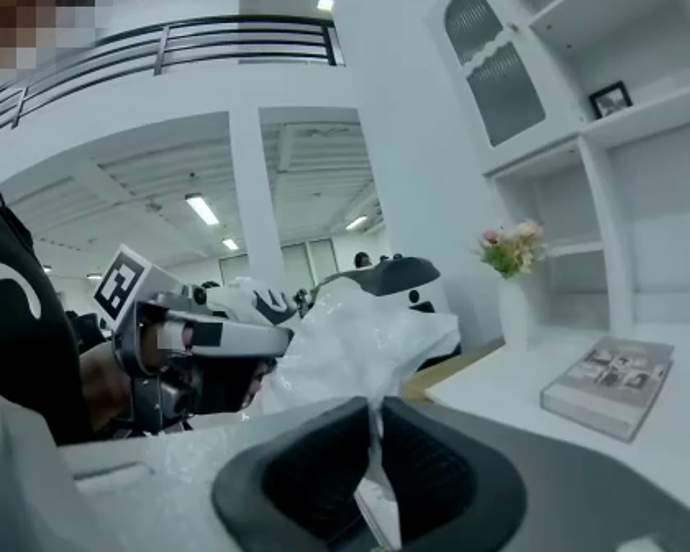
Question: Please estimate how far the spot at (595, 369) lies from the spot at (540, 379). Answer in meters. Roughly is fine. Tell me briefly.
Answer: approx 0.13m

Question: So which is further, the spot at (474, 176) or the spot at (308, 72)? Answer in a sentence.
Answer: The spot at (308, 72) is deeper.

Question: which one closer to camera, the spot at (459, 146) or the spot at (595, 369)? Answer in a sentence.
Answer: It looks like the spot at (595, 369) is nearer.

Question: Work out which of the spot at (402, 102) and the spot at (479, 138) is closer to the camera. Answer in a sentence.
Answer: The spot at (479, 138) is closer to the camera.

